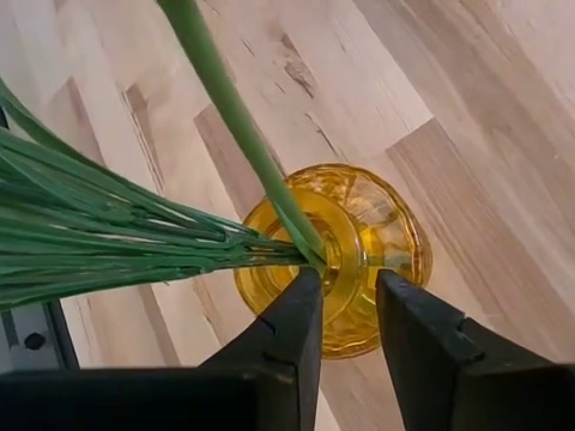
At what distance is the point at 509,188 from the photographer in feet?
0.593

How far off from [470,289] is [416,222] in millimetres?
42

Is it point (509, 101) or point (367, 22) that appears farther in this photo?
point (367, 22)

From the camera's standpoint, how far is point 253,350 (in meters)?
0.063

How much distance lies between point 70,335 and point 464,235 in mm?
312

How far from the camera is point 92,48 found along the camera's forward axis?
351 millimetres

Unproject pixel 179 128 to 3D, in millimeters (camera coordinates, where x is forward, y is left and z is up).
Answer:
(291, 79, 64)

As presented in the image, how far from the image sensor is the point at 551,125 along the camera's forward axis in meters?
0.174

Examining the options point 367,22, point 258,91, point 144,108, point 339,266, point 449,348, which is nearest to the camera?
point 449,348

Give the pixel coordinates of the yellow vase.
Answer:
(388, 234)

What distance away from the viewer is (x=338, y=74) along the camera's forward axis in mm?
232

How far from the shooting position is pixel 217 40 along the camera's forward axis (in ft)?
0.925

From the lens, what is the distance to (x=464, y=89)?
0.641 ft

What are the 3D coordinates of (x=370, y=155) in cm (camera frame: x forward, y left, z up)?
(21.7, -4.8, 3.4)

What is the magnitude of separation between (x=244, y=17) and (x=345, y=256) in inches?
8.51

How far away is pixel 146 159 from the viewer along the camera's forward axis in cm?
30.4

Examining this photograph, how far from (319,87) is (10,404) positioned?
227mm
